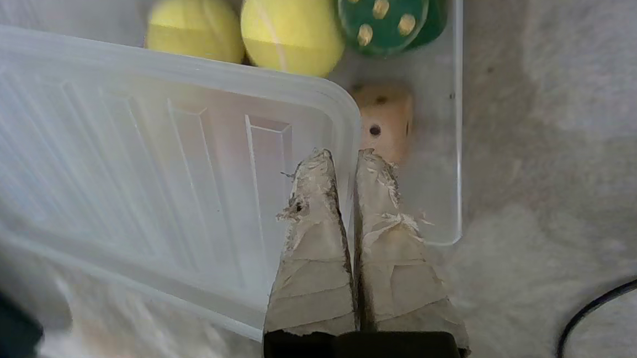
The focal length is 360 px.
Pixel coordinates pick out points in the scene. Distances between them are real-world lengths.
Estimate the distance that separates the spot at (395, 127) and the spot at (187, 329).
56.7 centimeters
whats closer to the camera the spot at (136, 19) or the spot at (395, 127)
Should be the spot at (395, 127).
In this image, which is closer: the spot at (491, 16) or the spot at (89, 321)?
It's the spot at (491, 16).
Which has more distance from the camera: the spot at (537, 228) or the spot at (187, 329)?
The spot at (187, 329).
